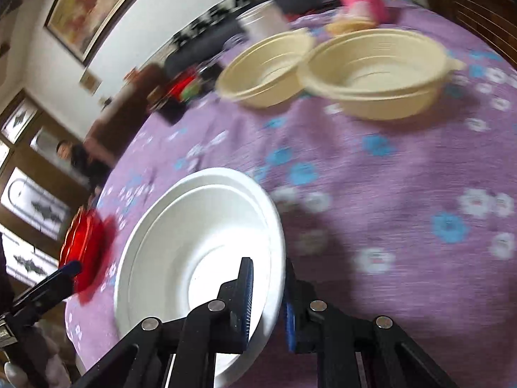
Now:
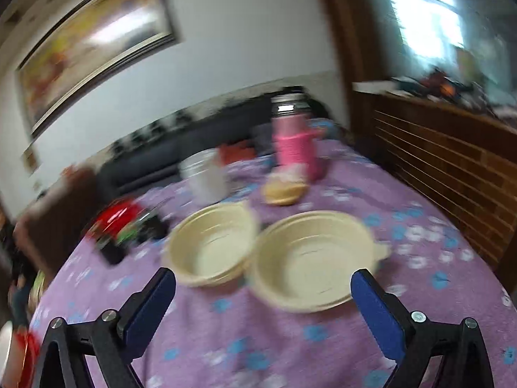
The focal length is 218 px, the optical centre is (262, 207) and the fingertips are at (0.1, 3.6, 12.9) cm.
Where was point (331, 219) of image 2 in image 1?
[396, 37]
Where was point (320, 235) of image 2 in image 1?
[386, 55]
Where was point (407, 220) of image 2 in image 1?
[486, 61]
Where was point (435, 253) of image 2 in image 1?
out of view
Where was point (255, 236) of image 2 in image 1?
[310, 49]
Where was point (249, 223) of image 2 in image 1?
[306, 44]
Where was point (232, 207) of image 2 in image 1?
[288, 36]
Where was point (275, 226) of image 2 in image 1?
[332, 41]
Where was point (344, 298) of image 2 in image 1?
[411, 90]
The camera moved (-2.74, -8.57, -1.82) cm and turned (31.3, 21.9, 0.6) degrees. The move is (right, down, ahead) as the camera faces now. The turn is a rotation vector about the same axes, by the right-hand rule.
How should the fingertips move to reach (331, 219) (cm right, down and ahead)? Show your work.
Match in image 1: (396, 37)
Lens distortion: too large to triangulate
Depth by eye ≈ 27.2 cm
Right of the camera ≈ 9.0 cm
Down from the camera ≈ 1.6 cm
From the fingertips = (right, down, depth) - fingertips = (9.0, 1.6, 27.2) - (0.1, 3.6, 12.9) = (8.9, -2.0, 14.3) cm
Would the fingertips close on that exact spot? no
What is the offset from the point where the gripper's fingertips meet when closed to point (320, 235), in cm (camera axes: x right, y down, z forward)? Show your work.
Match in image 1: (386, 55)
Lens distortion: too large to triangulate
Depth by eye ≈ 28.2 cm
Right of the camera ≈ 7.8 cm
Down from the camera ≈ 3.7 cm
From the fingertips = (right, down, depth) - fingertips = (7.8, 3.7, 28.2) - (0.1, 3.6, 12.9) = (7.7, 0.1, 15.3) cm
Would the fingertips close on that exact spot? no
